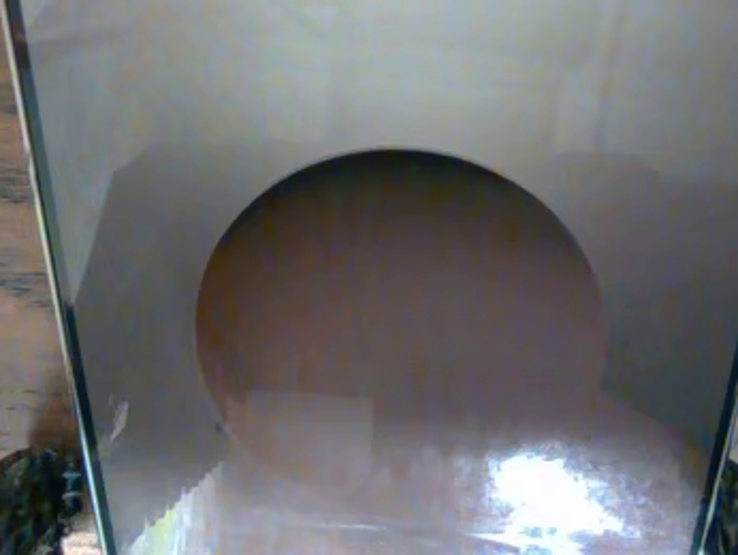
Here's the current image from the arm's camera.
The separation between the fingertips and the phone located at (416,88) measures 57mm.
